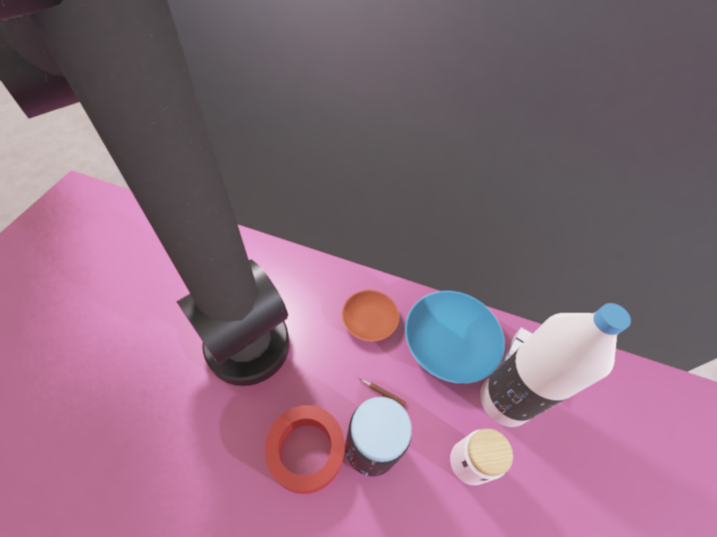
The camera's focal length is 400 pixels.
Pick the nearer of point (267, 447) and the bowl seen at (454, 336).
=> point (267, 447)
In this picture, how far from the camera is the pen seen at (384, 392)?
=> 66.2 centimetres
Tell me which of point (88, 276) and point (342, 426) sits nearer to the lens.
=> point (342, 426)
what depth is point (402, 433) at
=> 50.4 centimetres
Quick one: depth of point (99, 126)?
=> 29.9 centimetres
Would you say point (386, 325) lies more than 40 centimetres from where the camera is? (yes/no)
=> yes
